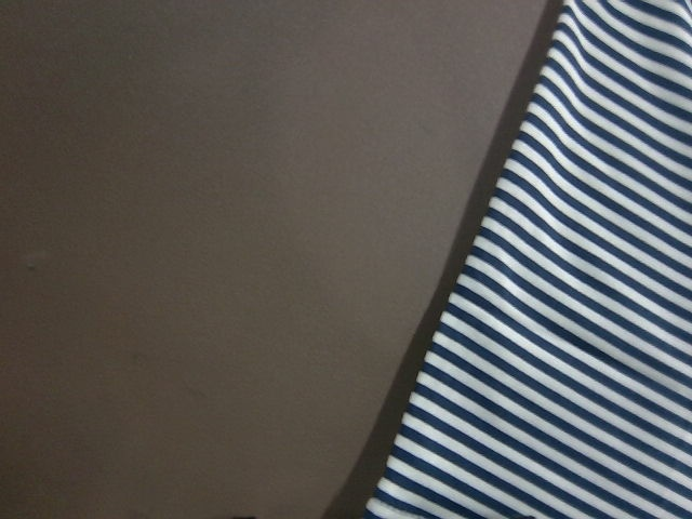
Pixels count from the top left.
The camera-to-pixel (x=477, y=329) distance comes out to 155 mm.
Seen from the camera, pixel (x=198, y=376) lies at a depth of 154 mm.
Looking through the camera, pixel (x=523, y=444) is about 154 mm away.
